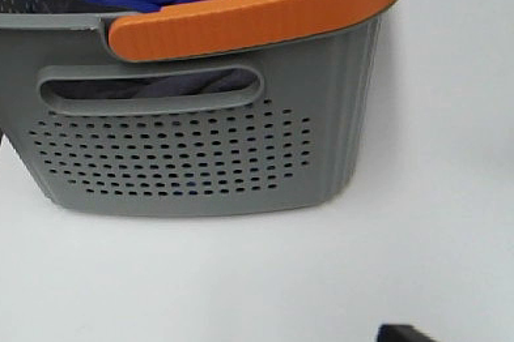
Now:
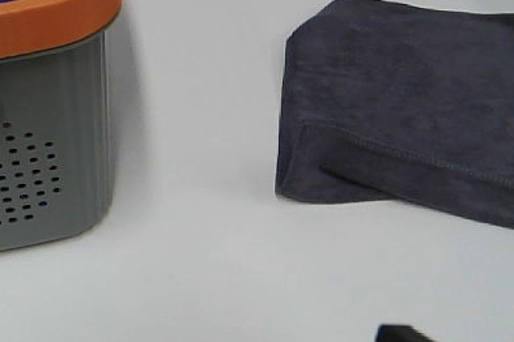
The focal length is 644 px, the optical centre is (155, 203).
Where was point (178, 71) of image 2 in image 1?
[438, 22]
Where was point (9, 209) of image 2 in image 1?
[255, 178]
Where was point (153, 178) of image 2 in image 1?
[402, 147]
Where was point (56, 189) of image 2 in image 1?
[305, 163]
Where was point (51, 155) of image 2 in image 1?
[306, 131]
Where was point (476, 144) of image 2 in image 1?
out of view
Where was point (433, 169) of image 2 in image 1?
out of view
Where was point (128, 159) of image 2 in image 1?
[375, 125]
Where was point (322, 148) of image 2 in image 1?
out of view
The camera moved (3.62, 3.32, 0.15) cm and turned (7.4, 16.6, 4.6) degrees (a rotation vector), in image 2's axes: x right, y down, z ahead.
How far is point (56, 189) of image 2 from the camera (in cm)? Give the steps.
In image 1: (305, 163)
Lens distortion: small
With the camera's turn undone = (305, 163) rotated by (-7.4, -16.6, -4.6) degrees = (115, 243)
Disparity in x = 115 - 56 = 59 px
Pixels from centre = 115 - 155 = -40 px
Depth = (focal length * move right - pixels from centre * move ahead) / disparity = (644 * 3.62 - (-40) * 0.15) / 59 = (2331.28 - (-6)) / 59 = 2337.28 / 59 = 39.6 cm
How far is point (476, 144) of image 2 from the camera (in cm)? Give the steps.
In image 1: out of view, so can't triangulate
Depth: about 51.3 cm
